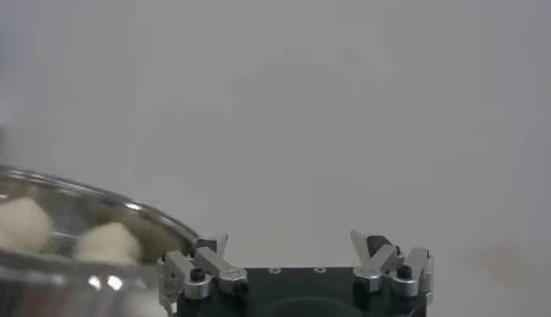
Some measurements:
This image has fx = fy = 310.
1. How far is the spot at (84, 1) from where the picture was taken in inches? No need to be exact.
36 in
2. How far is the spot at (230, 234) from where the picture was taken in inches? No need to be exact.
26 in
3. How far is the spot at (147, 283) from where the picture was taken in inches? No need to be exact.
9 in
4. How far is the spot at (81, 75) from where the picture was taken in inches? No need to be exact.
34 in
